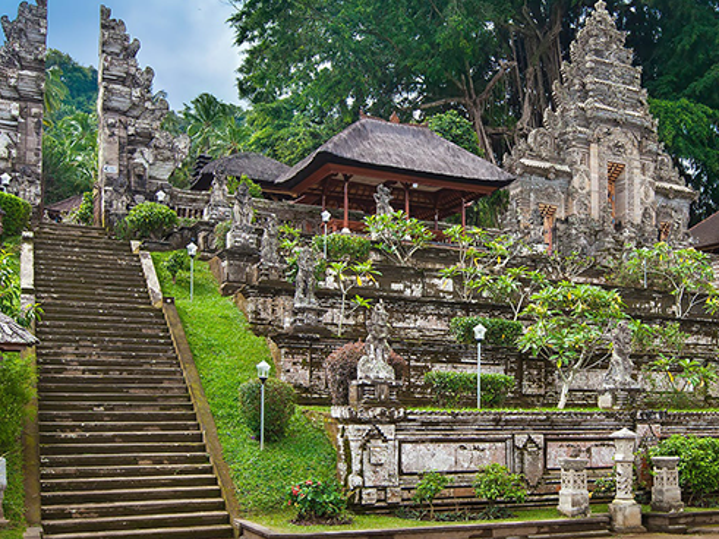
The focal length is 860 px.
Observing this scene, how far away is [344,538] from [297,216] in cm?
1659

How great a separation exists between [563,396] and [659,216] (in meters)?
23.8

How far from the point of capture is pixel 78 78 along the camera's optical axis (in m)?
74.2

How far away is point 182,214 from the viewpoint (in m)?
26.2

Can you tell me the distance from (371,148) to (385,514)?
16545mm

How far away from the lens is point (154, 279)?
18822mm

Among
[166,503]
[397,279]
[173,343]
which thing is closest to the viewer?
[166,503]

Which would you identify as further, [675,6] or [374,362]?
[675,6]

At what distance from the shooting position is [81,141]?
4901cm

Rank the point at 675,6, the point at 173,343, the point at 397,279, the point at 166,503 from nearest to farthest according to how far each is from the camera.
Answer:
the point at 166,503
the point at 173,343
the point at 397,279
the point at 675,6

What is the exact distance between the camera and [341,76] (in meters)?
38.8

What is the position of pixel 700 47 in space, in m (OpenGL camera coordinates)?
(16.60, 10.80, -40.82)

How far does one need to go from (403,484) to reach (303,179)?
661 inches

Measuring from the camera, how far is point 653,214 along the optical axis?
35.4 meters

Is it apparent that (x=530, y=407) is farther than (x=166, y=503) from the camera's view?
Yes

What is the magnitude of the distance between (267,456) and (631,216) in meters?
26.4

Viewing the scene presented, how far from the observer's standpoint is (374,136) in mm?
27259

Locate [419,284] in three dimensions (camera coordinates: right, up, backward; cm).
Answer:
(143, -37, -2033)

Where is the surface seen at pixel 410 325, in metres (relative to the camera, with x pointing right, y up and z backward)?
(1.08, -1.19, -17.99)

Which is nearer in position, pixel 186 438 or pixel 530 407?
pixel 186 438

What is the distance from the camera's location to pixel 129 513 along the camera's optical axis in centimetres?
1123

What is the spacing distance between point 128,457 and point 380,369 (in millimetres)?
3783

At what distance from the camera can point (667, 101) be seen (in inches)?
1512
